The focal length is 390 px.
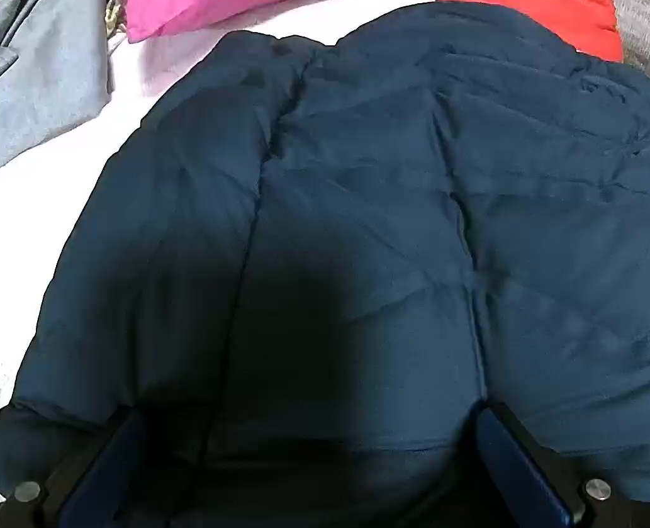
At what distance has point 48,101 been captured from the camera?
0.336 metres

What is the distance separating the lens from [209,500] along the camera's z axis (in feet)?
0.299

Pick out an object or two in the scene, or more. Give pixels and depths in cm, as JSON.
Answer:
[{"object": "large navy quilted jacket", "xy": [434, 243], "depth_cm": 12.6}, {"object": "grey garment", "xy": [25, 80], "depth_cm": 32.5}]

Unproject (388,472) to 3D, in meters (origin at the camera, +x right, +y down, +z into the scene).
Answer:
(0.018, 0.058, 0.096)

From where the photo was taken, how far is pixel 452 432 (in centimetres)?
10.0

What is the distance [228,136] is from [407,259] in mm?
86

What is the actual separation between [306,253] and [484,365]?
0.067 meters

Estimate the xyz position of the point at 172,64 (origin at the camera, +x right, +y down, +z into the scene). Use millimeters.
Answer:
(-182, -249, 405)

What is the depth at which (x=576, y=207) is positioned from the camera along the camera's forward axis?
12.7cm

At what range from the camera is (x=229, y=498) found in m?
0.092

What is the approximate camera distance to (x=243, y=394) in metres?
0.107

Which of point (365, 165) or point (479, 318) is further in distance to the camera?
point (365, 165)

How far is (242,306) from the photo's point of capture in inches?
4.69

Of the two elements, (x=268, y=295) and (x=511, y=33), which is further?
(x=511, y=33)

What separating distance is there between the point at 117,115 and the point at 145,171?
27.2 cm

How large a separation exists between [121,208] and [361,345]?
10.2 centimetres

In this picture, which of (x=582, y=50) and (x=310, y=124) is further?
(x=582, y=50)

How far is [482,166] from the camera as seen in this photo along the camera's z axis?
13.9 cm
